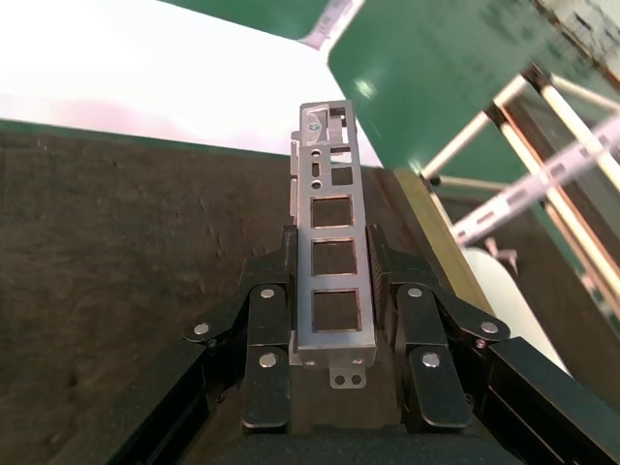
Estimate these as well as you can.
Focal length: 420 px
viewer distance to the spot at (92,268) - 9.1 in
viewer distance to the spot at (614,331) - 53.7 in
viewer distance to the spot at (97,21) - 17.4 in
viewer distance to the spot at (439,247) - 15.9 in
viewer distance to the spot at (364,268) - 5.9 in
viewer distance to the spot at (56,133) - 10.5 in
